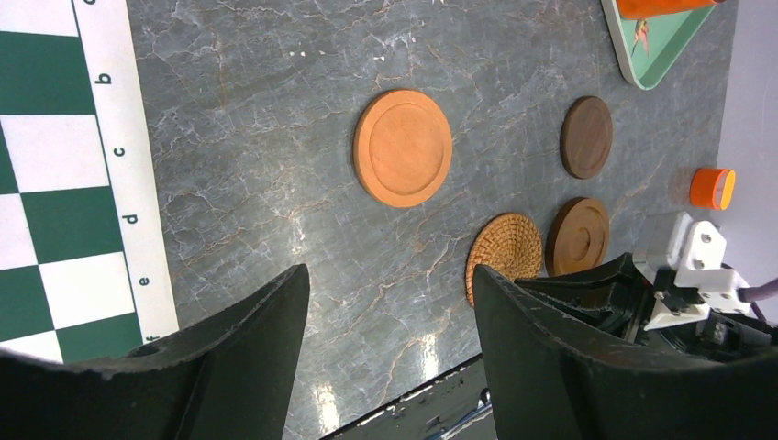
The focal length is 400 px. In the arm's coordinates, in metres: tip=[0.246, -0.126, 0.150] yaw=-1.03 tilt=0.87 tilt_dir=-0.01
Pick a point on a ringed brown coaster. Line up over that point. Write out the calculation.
Ringed brown coaster: at (404, 144)
Where the gripper would land: (279, 217)
Offset right in the image ≈ 0.096 m
Offset up in the image ≈ 0.050 m
Image right, in the arm's axes = (cos(yaw), sin(yaw)) = (cos(-1.03), sin(-1.03)) = (0.515, -0.857)
Image up, in the arm's axes = (-sin(yaw), cos(yaw)) = (0.857, 0.515)
Move = offset right × image right + offset up × image up = 0.096 × (0.515, -0.857) + 0.050 × (0.857, 0.515) = (0.092, -0.057) m
Goal = tip + move = (0.246, -0.126) + (0.092, -0.057) = (0.338, -0.183) m
Distance to move = √(0.092² + (-0.057)²) = 0.108 m
Lined up to begin with (within 0.02 m)? 0.108 ≥ 0.02, so no
